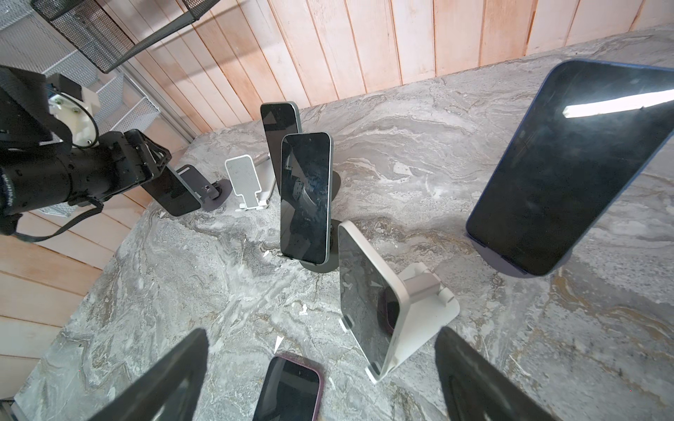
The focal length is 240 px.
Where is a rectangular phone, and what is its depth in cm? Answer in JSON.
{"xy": [305, 148], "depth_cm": 28.2}
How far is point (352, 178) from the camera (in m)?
0.41
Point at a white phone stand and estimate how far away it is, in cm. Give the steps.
Location: (251, 176)
Edges: (245, 154), (259, 208)
Apparent size = √((259 − 245)² + (208 − 154)²) = 56 px
Real size ≈ 9.9 cm
Distance from the camera = focal length × real size / apparent size = 240 × 9.9 / 56 = 42.4 cm
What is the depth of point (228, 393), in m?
0.29
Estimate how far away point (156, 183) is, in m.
0.41
